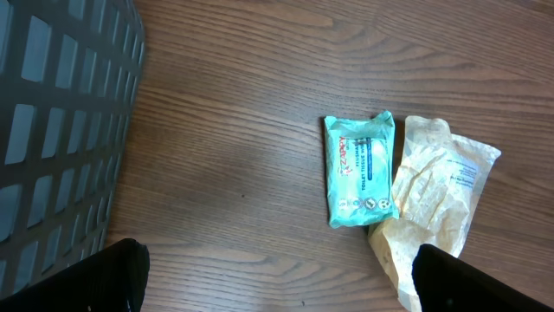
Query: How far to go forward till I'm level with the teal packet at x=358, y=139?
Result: approximately 21.3 cm
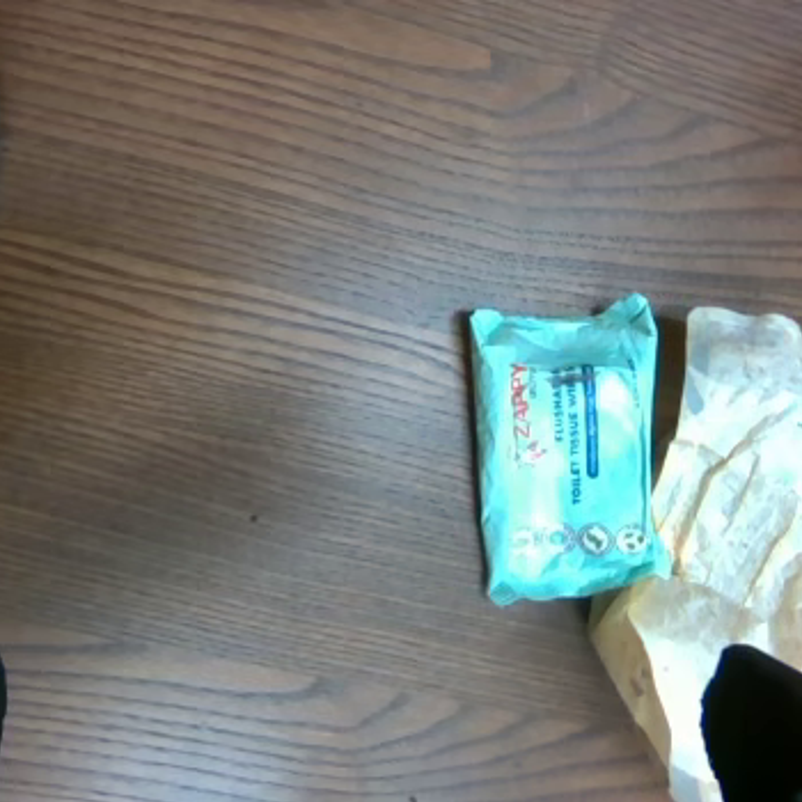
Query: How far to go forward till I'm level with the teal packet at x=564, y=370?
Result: approximately 21.2 cm
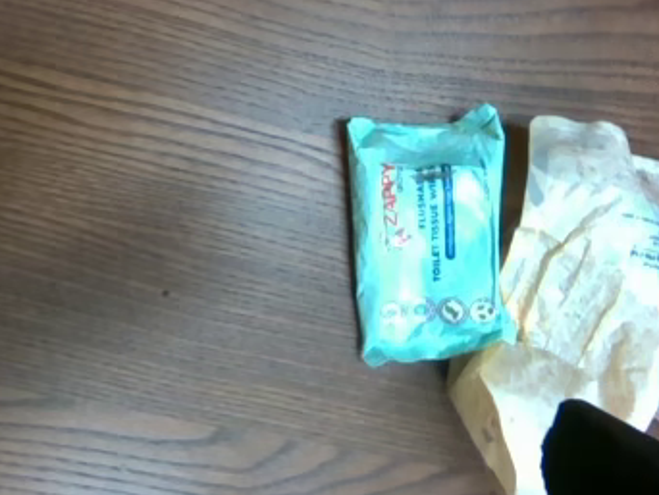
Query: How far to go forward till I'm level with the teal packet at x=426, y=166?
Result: approximately 21.3 cm
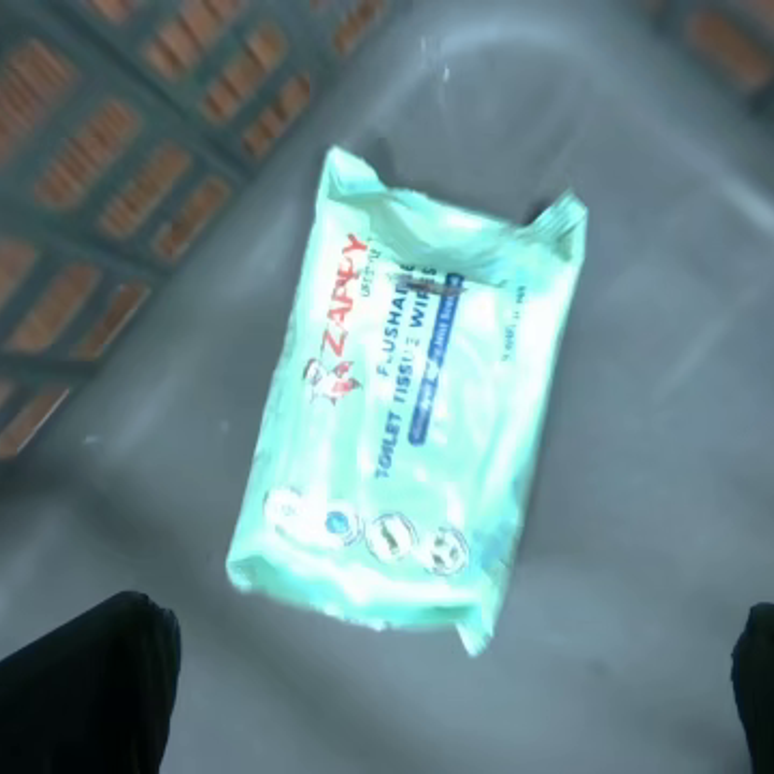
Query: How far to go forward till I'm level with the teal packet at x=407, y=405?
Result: approximately 10.1 cm
